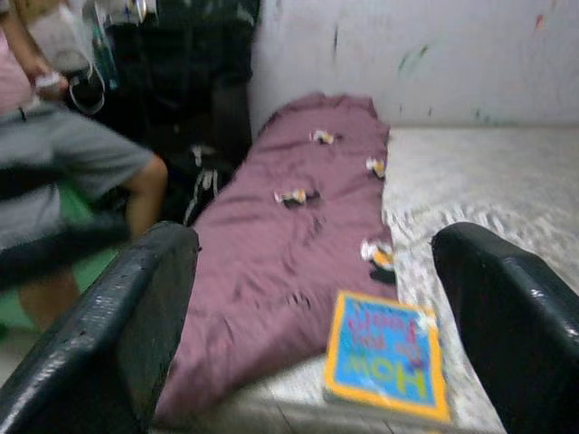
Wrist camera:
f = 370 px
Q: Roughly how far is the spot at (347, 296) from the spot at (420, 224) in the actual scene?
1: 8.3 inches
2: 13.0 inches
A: 2: 13.0 inches
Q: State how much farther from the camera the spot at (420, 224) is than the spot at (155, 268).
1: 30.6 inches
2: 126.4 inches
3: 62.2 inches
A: 1: 30.6 inches
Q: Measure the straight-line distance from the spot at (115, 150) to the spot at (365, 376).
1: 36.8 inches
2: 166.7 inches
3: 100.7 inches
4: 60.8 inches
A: 1: 36.8 inches
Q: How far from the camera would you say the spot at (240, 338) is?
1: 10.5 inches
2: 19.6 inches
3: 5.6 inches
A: 2: 19.6 inches
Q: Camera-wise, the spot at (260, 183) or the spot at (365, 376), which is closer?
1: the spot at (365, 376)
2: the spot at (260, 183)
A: 1: the spot at (365, 376)
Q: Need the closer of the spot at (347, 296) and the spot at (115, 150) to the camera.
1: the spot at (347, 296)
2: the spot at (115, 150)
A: 1: the spot at (347, 296)
